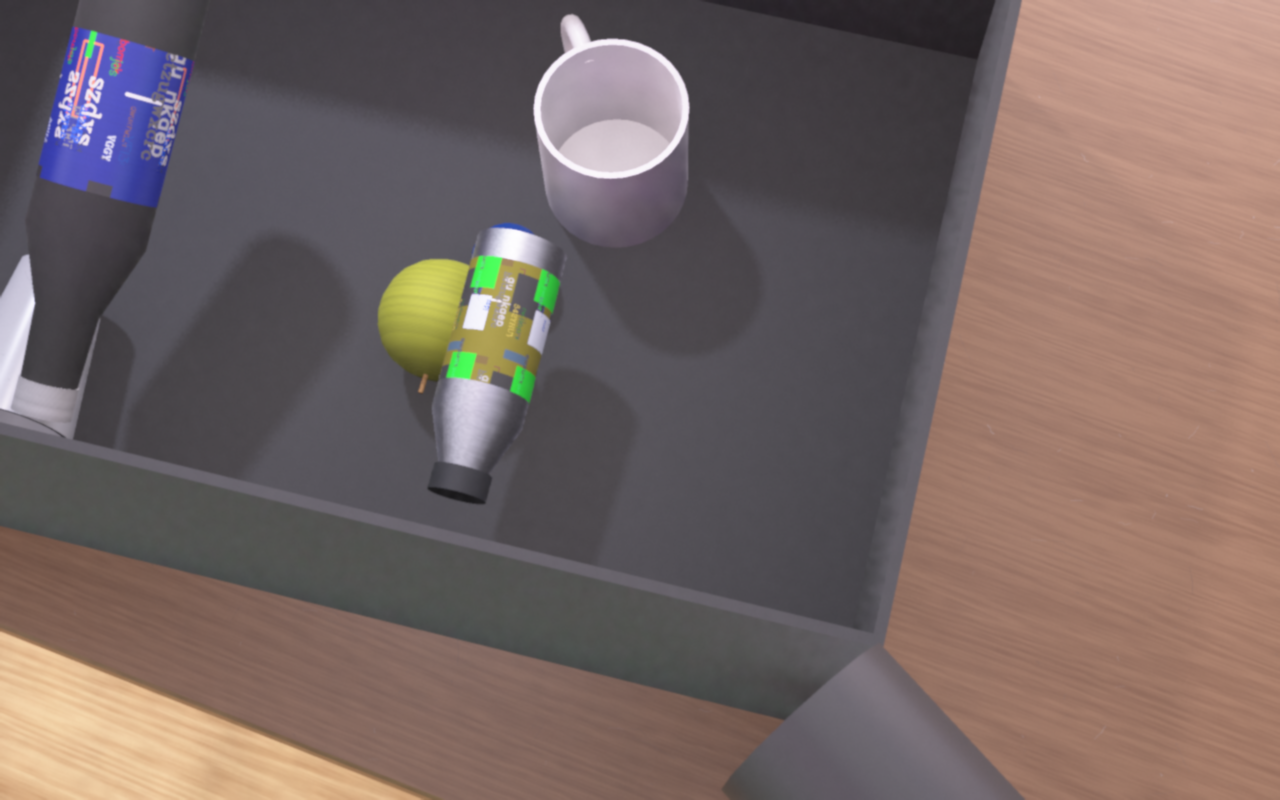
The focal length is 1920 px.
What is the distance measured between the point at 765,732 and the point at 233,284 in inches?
14.99

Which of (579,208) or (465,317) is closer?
(465,317)

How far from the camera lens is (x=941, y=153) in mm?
1082

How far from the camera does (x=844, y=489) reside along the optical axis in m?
1.020

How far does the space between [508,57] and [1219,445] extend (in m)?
0.451

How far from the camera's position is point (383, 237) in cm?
107.1

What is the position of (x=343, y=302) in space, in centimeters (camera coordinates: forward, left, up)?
(105.9, 16.3, 5.4)

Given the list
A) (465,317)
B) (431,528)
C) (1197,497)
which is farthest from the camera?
(1197,497)

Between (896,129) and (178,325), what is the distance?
0.415m

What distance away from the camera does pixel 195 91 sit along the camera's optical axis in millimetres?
1103

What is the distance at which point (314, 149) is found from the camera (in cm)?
109.0

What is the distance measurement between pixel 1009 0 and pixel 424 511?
1.307 ft

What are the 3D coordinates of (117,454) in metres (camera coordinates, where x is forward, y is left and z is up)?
(0.805, 0.219, -0.023)

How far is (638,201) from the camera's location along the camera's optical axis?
101.5 centimetres

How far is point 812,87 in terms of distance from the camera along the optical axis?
3.598 ft

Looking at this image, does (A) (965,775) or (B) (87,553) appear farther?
(B) (87,553)

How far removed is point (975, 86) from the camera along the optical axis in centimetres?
104.2
